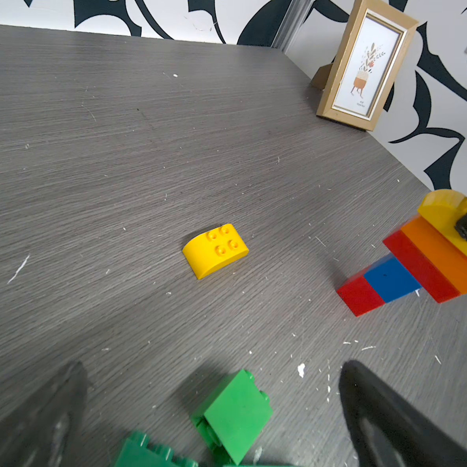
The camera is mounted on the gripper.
(1) What move in the gripper's own frame would carry the fingertips to the square green brick seen at (232,417)?
Solution: 1.4cm to the right / 8.3cm down / 3.4cm forward
(2) Gripper needs to go left or right to reach the orange brick seen at (466,277)?
Solution: right
(3) Along the tool's pointing axis, how far past the tip is the orange brick seen at (466,277)?
Solution: approx. 9.9cm
